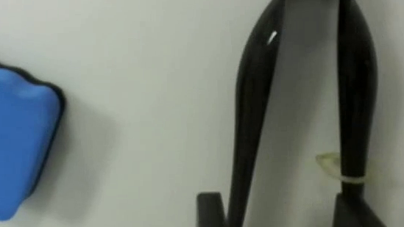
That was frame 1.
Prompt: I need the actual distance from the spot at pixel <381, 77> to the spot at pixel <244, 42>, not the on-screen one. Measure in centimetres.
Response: 5.0 cm

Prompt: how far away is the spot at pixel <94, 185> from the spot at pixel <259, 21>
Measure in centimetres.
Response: 9.0 cm

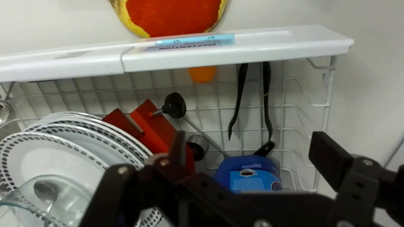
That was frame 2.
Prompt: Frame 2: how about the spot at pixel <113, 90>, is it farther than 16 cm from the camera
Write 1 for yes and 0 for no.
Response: 1

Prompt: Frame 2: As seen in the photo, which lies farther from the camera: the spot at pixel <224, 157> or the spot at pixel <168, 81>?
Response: the spot at pixel <224, 157>

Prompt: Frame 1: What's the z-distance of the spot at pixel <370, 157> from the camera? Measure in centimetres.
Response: 20.6 cm

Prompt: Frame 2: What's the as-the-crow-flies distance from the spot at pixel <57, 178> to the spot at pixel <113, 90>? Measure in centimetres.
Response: 16.9 cm

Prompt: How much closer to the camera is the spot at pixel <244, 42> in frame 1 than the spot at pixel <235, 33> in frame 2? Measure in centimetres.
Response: 8.9 cm

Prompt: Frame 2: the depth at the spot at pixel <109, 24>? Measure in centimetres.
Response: 35.1 cm

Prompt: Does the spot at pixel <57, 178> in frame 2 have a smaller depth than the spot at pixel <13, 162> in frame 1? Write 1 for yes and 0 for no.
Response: 0

